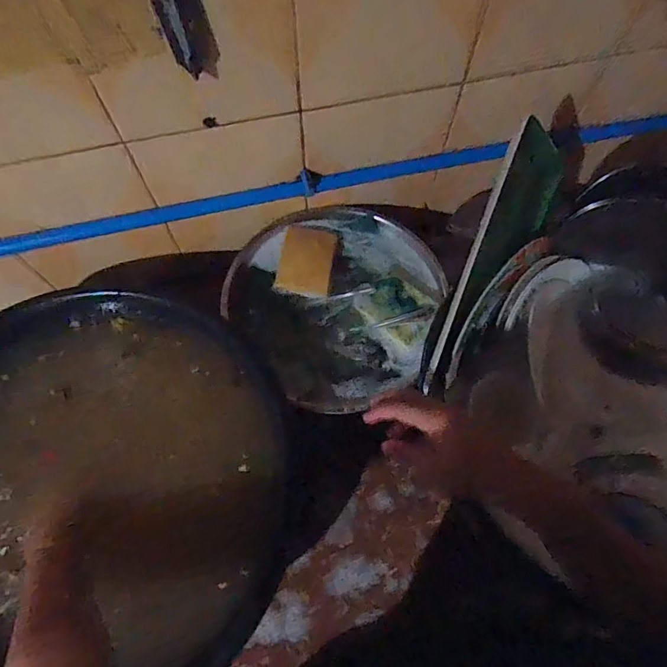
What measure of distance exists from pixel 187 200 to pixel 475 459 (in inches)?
18.89

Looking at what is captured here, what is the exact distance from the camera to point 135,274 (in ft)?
2.175

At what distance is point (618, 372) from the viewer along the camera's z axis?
1.810 feet

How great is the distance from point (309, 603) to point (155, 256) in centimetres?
51.2

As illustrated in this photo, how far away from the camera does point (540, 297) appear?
0.553 m

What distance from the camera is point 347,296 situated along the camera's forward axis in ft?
2.108

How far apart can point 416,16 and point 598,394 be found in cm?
47.4

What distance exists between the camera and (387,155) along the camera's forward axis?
0.613 metres

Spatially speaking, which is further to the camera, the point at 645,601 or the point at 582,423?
the point at 582,423

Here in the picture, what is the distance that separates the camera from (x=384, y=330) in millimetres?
620

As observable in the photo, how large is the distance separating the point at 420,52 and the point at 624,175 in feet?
0.965

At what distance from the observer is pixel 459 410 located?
1.729ft

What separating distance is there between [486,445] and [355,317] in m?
0.238

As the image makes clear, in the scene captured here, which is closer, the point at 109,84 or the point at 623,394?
the point at 109,84

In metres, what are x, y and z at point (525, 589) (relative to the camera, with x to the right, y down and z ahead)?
(0.193, 0.256, 0.454)

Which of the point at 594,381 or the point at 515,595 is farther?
the point at 594,381

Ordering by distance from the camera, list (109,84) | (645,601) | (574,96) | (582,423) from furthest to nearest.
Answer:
(574,96) → (582,423) → (109,84) → (645,601)

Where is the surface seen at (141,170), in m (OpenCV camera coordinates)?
(-0.229, -0.194, 0.540)

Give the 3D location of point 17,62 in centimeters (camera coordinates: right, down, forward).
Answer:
(-28.5, -24.5, 40.9)

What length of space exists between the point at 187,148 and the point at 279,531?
460mm

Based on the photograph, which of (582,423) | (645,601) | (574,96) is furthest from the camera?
(574,96)

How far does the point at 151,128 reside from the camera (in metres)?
0.497

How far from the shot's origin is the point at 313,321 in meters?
0.632
